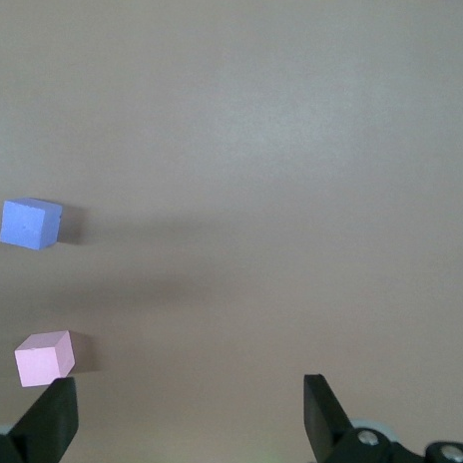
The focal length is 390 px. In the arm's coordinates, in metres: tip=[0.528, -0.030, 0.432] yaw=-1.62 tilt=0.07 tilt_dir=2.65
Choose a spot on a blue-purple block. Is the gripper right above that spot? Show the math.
Blue-purple block: at (29, 219)
Going straight down, the gripper lands at: (215, 229)
Gap right in the picture ≈ -0.253 m
Gap up in the picture ≈ 0.026 m
Picture right, in the arm's axes = (cos(yaw), sin(yaw)) = (cos(-1.62), sin(-1.62)) = (-0.049, -0.999)
Picture up, in the arm's axes = (-sin(yaw), cos(yaw)) = (0.999, -0.049)
Move = gap right · picture right + gap up · picture up = -0.253 · (-0.049, -0.999) + 0.026 · (0.999, -0.049) = (0.038, 0.251) m
New position = tip + move = (0.528, -0.030) + (0.038, 0.251) = (0.566, 0.221) m
Length of the move = √(0.038² + 0.251²) = 0.254 m
Lined up (within 0.02 m)? 0.254 ≥ 0.02, so no
